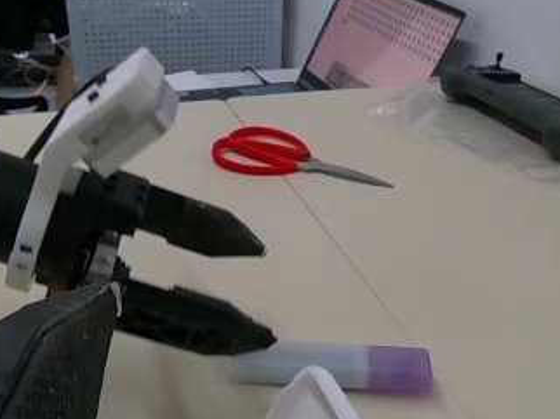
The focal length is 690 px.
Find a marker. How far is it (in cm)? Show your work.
Location: (360, 367)
Edge pixels: (232, 362), (430, 371)
Span in pixels = √((430 − 232)² + (371 − 362)²) = 198 px
Real span ≈ 10.9 cm
Depth = focal length × real span ÷ span in pixels = 690 × 10.9 ÷ 198 = 38.0 cm
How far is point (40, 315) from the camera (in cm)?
8.2
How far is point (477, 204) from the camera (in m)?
0.590
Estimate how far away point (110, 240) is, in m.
0.287
